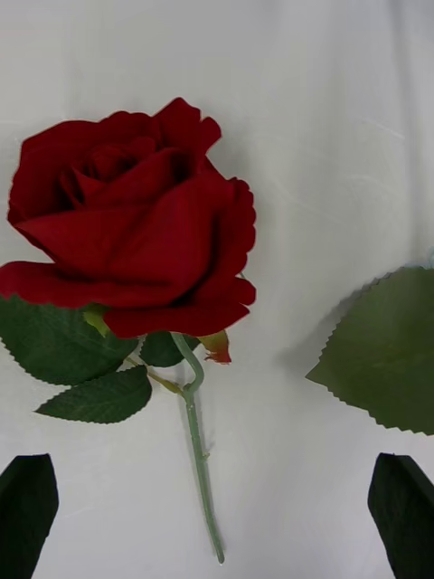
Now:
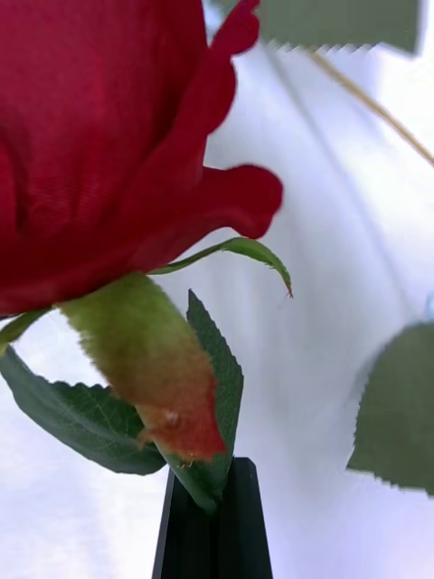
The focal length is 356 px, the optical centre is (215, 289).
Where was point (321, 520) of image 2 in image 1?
[267, 415]
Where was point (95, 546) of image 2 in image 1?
hidden
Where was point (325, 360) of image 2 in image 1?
[319, 277]
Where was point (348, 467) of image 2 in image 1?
[307, 375]
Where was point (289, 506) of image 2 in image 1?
[243, 396]
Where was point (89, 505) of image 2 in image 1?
hidden
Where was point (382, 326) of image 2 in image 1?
[383, 260]
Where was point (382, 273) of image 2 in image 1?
[404, 207]
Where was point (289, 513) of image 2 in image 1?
[241, 402]
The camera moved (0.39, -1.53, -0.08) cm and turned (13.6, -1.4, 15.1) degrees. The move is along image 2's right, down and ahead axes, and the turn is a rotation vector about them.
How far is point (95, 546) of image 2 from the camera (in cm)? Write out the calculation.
Same point in image 1: hidden, so can't triangulate
Estimated depth ≈ 18.3 cm
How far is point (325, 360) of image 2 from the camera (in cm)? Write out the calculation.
Same point in image 1: (319, 277)
Lens distortion: small
Corrected for the turn = (319, 277) rotated by (-13.6, 1.4, -15.1) degrees = (334, 333)
Disparity in y = 333 - 360 = -27 px
Pixels from centre = 333 - 289 = 44 px
Depth = (focal length · move down - pixels from centre · move ahead) / disparity = (356 · (-1.53) - 44 · (-0.08)) / (-27) = (-544.68 - (-3.52)) / (-27) = -541.16 / (-27) = 20.0 cm
